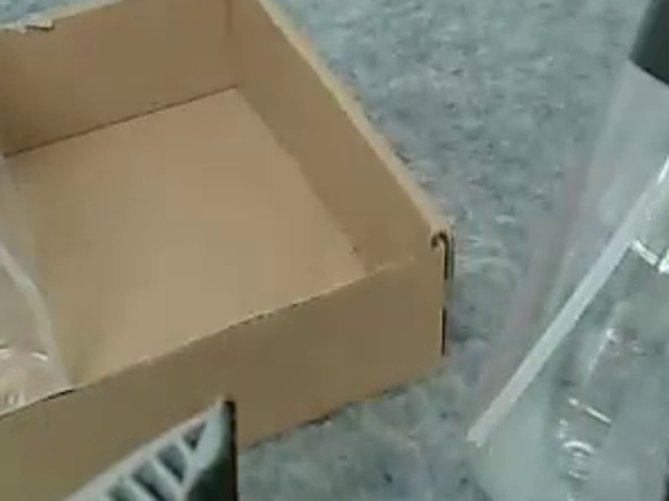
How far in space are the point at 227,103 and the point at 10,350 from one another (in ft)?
0.553

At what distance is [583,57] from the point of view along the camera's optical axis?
456 mm

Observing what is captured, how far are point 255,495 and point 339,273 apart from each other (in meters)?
0.098

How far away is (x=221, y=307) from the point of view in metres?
0.367

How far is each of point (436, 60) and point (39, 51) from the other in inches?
6.79

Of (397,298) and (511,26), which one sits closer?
(397,298)

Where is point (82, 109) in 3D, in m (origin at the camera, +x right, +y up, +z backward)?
(-0.104, 0.058, -0.426)

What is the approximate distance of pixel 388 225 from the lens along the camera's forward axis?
0.340 meters

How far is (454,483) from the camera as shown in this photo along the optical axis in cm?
30.0

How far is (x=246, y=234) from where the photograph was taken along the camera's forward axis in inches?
15.26

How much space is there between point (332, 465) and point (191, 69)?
0.650ft

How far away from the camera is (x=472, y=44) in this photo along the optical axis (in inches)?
18.47

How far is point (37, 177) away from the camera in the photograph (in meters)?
0.420

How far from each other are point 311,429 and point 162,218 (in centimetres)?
12.2

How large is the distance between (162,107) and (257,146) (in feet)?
0.161

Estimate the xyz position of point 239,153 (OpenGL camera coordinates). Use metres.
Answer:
(-0.039, 0.040, -0.418)

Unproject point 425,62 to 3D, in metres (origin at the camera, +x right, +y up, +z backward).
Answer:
(0.041, 0.085, -0.462)

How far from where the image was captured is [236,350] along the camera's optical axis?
0.956 feet

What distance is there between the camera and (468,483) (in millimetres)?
299
